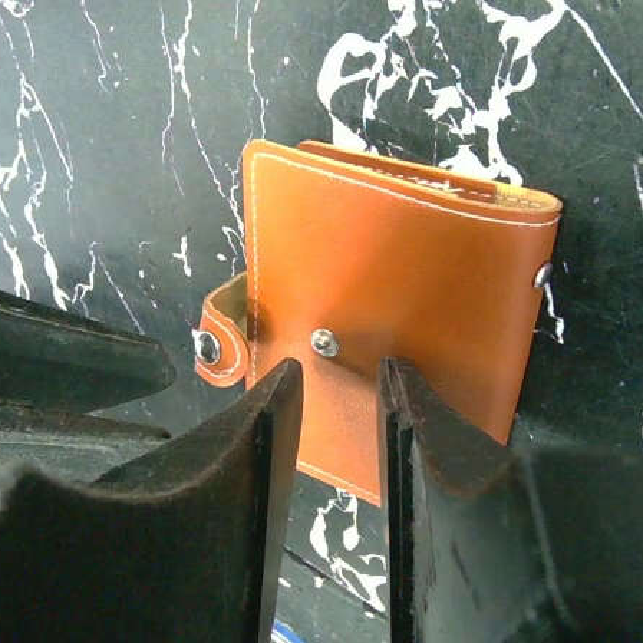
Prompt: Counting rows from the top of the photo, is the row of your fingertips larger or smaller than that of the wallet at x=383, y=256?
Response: larger

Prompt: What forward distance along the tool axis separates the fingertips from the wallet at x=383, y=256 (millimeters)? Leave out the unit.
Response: 10

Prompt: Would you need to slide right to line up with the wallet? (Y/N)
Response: Y

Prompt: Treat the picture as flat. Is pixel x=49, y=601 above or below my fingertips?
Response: below

